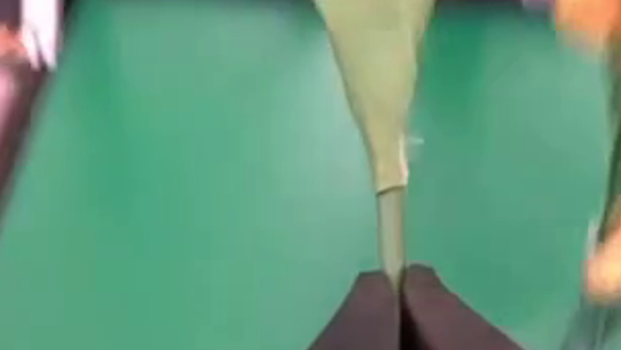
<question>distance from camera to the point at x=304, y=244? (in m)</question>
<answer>0.394</answer>
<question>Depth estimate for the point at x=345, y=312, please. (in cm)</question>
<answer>8.9</answer>
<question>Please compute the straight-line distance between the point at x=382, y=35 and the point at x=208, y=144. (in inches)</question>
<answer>13.4</answer>
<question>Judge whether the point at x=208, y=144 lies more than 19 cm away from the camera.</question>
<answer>Yes</answer>
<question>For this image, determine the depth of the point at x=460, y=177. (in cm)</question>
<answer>44.0</answer>
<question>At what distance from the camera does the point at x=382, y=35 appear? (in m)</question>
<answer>0.108</answer>
